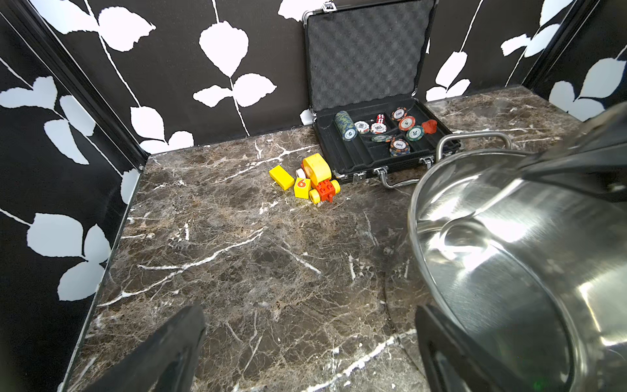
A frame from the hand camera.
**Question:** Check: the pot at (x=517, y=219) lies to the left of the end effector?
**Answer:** no

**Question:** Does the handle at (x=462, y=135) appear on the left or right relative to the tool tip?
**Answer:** From what I can see, right.

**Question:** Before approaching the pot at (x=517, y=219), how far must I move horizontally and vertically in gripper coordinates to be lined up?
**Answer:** It's 0.306 m right and 0.093 m down.

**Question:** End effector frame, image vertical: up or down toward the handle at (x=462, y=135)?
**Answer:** It's up.

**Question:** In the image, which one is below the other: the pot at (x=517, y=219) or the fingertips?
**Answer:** The fingertips appear below the pot at (x=517, y=219) in the image.

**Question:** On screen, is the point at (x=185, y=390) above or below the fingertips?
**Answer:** The point at (x=185, y=390) appears below the fingertips in the frame.

